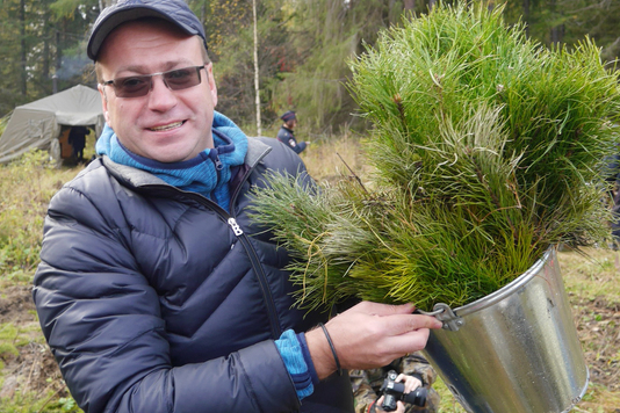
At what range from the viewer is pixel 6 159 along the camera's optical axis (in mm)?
15427

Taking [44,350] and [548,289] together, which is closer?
[548,289]

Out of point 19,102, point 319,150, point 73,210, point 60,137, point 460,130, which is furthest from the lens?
point 19,102

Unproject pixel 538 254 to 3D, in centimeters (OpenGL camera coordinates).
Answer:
(53, -11, -118)

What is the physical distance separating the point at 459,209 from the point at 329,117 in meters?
13.8

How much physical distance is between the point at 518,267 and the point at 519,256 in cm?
2

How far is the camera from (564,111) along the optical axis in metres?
1.16

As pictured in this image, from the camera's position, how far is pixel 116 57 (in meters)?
1.48

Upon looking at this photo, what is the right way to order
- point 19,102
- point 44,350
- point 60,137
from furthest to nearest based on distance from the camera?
1. point 19,102
2. point 60,137
3. point 44,350

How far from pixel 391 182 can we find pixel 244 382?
0.62 m

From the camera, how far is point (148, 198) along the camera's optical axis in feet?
4.82

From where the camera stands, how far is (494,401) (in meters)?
1.24

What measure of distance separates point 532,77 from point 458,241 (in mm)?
420

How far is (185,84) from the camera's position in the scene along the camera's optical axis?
153 cm

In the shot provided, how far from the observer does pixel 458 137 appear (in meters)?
1.11

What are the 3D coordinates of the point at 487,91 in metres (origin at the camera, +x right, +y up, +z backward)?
(0.41, 0.27, -1.18)

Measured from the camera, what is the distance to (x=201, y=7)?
75.3 feet

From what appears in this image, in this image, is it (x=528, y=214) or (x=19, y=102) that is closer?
(x=528, y=214)

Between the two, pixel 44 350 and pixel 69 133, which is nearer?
pixel 44 350

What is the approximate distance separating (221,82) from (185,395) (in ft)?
61.1

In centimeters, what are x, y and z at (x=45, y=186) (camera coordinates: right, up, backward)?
(-516, 40, -992)

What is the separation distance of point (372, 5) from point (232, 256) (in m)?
13.3

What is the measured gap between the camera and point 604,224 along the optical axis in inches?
52.9
